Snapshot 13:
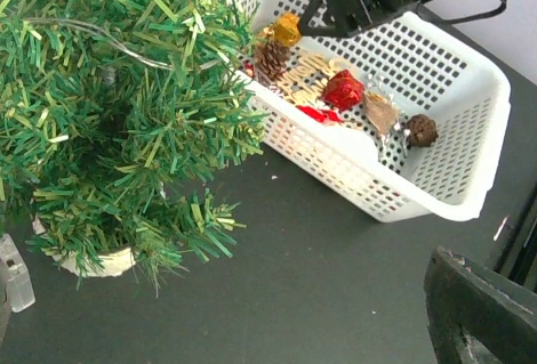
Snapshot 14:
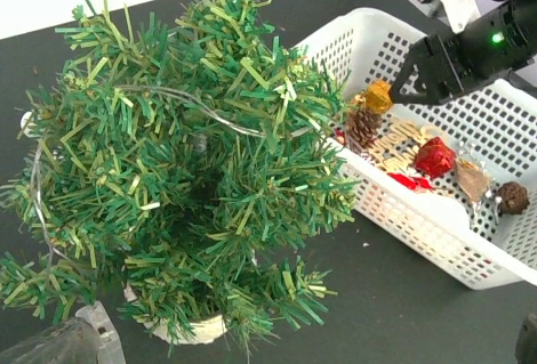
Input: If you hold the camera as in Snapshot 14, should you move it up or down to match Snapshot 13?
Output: Down
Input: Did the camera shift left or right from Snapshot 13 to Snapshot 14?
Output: Left
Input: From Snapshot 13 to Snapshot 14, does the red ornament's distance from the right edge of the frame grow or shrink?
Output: Shrink
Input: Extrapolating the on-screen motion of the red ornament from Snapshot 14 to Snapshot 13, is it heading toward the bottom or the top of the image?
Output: The top
